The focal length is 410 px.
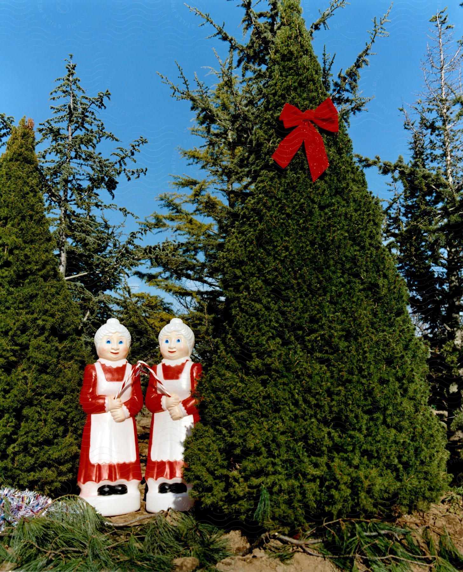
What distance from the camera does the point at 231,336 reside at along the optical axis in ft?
10.8

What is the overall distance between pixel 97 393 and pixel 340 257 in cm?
293

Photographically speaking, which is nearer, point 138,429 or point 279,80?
point 279,80

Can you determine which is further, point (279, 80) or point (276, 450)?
point (279, 80)

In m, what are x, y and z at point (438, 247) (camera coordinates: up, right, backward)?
(0.56, 3.02, -5.97)

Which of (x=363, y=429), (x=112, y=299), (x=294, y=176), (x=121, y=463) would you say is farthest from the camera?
(x=112, y=299)

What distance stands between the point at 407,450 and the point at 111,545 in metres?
2.23

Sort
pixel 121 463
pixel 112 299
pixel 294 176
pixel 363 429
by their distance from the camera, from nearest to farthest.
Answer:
pixel 363 429 → pixel 294 176 → pixel 121 463 → pixel 112 299

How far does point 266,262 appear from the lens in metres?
3.28

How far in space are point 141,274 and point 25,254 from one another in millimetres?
3928

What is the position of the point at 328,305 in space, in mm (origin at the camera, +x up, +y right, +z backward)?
(-146, 737, -3094)

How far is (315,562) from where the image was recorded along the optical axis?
9.12ft

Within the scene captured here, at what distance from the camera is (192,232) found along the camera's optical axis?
8336 millimetres

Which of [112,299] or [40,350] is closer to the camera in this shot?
[40,350]

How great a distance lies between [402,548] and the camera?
274 cm

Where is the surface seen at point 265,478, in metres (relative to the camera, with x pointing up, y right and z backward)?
(-1.34, 0.24, -2.84)

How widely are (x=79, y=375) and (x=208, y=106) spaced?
4.68 meters

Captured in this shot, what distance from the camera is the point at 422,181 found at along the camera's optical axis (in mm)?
5898

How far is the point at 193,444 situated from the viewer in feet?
10.6

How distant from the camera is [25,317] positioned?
14.3 feet

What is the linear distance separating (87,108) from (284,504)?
26.8 feet

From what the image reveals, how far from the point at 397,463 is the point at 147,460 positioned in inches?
102

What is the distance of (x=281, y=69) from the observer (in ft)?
12.3
